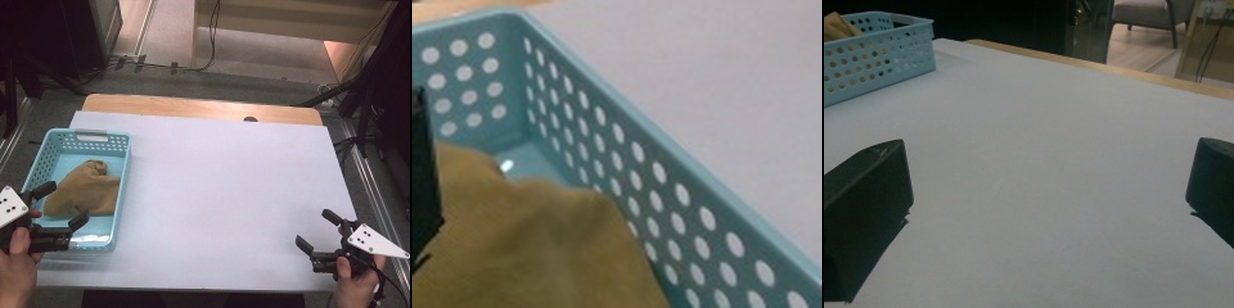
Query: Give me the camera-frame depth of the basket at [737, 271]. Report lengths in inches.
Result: Relative to the camera, the basket at [737, 271] sits at a depth of 8.3 inches.
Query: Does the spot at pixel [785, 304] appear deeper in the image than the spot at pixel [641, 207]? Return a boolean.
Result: false
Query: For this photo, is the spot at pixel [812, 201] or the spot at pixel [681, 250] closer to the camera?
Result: Measured from the camera, the closer of the spot at pixel [812, 201] and the spot at pixel [681, 250] is the spot at pixel [681, 250].
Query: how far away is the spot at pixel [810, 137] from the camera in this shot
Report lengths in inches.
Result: The spot at pixel [810, 137] lies at roughly 14.2 inches from the camera.
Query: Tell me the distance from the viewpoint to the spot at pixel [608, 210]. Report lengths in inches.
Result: Relative to the camera, the spot at pixel [608, 210] sits at a depth of 10.5 inches.
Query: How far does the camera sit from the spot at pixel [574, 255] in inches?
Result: The range from the camera to the spot at pixel [574, 255] is 9.7 inches.
